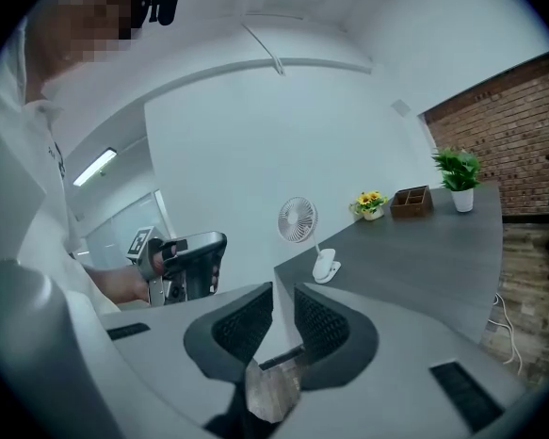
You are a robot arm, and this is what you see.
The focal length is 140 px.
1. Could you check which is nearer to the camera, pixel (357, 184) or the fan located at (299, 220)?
the fan located at (299, 220)
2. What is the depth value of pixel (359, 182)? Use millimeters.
about 930 mm
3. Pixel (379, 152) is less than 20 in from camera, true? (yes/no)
no
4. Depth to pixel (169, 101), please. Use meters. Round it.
about 0.68 m
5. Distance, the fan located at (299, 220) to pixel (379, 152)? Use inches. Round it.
about 45 in
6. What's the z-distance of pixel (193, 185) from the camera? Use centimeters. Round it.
about 74 cm
